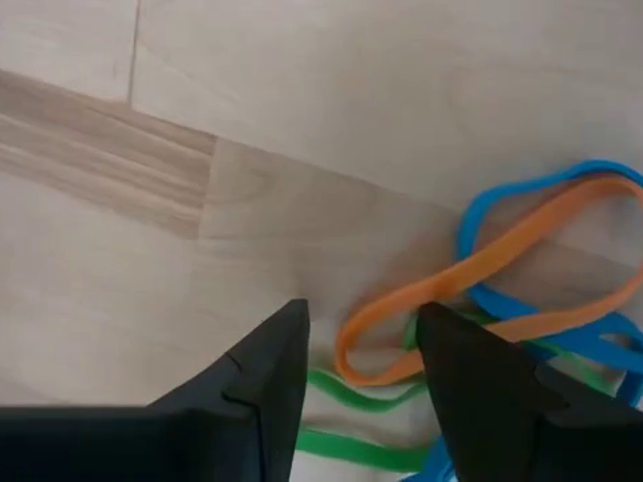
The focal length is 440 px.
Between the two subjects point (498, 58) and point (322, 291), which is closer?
point (498, 58)

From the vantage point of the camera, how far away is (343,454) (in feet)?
0.41

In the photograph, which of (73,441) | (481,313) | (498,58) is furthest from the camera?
(481,313)

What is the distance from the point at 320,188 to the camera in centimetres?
9.8

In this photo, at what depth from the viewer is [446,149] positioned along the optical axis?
0.301 feet

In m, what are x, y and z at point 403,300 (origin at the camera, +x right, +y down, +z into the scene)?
(0.020, 0.014, 0.104)

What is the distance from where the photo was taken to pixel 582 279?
0.324ft

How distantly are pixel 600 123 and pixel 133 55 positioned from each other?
0.322ft

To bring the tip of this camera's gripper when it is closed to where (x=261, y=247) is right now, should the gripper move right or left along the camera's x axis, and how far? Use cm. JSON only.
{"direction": "left", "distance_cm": 2.7}

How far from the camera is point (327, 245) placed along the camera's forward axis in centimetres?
10.3

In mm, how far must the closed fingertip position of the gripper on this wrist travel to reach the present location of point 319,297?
13

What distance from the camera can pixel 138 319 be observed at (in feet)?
0.39

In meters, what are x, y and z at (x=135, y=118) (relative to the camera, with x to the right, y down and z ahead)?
(-0.042, -0.027, 0.097)

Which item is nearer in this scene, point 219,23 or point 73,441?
point 73,441

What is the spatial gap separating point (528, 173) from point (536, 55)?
23mm

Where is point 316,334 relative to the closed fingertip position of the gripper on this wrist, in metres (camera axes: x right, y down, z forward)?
(-0.013, 0.005, 0.004)

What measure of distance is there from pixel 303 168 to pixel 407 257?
0.03m

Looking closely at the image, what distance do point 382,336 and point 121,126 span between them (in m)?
0.08

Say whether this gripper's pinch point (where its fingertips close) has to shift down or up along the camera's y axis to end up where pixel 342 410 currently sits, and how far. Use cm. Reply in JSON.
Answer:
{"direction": "down", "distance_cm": 2.9}

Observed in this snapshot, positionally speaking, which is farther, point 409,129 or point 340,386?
point 340,386

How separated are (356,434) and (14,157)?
0.12 m

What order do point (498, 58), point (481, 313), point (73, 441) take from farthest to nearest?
1. point (481, 313)
2. point (498, 58)
3. point (73, 441)

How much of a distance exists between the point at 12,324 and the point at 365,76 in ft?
0.39

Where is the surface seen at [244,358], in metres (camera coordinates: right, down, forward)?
(-0.013, 0.020, 0.072)

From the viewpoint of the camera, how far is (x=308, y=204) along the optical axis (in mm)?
100

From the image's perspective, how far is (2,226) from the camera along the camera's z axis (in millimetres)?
113

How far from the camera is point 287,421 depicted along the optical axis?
77 mm
